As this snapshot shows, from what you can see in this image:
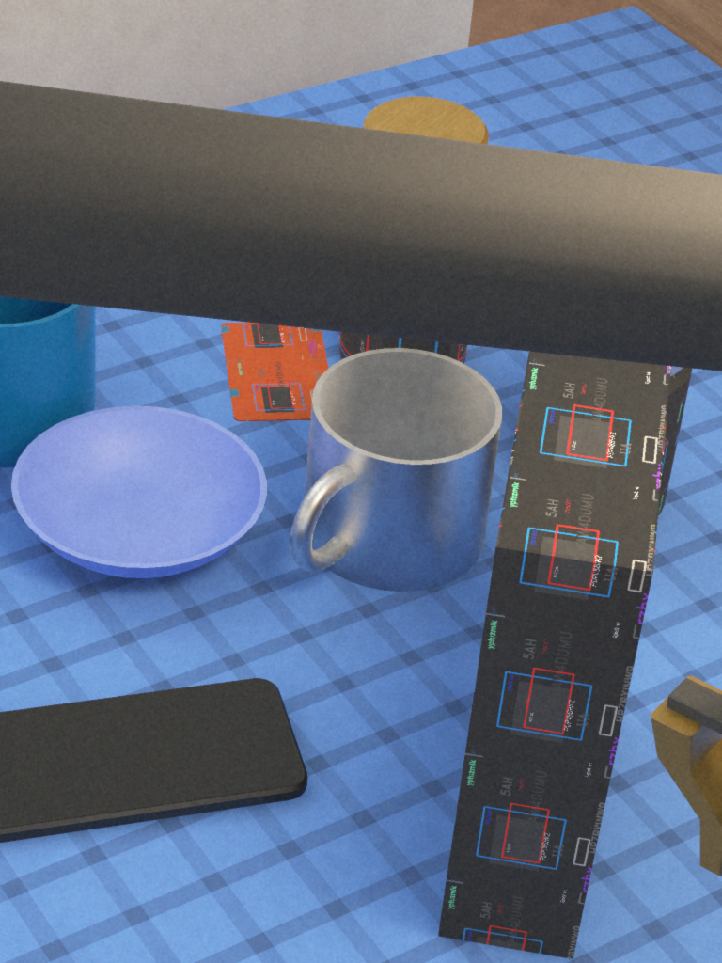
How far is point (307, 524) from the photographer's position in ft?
3.454

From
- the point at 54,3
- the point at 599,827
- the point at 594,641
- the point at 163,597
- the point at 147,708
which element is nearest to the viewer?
the point at 594,641

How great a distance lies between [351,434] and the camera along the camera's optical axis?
3.755 feet

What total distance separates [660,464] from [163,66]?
2.909 ft

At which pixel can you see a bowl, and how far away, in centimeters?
[139, 490], 114.1 centimeters

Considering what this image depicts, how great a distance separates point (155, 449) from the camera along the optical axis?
1151 mm

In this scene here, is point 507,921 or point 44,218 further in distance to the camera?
point 507,921

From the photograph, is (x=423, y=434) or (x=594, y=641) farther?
(x=423, y=434)

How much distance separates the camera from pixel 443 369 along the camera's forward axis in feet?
3.684

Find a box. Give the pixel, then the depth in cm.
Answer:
[557,650], 83.7 cm

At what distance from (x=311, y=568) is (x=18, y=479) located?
0.147 meters

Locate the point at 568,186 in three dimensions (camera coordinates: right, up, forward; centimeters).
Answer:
(5.3, 7.5, 59.1)

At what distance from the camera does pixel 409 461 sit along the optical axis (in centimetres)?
105.7

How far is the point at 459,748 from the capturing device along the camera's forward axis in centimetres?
102.7

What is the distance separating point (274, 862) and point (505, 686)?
0.168 meters

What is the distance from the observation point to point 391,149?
1.908 ft

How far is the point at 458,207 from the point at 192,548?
551 millimetres

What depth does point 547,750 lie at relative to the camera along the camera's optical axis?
0.869 metres

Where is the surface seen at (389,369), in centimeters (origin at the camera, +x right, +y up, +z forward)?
(1.4, 5.4, 112.7)
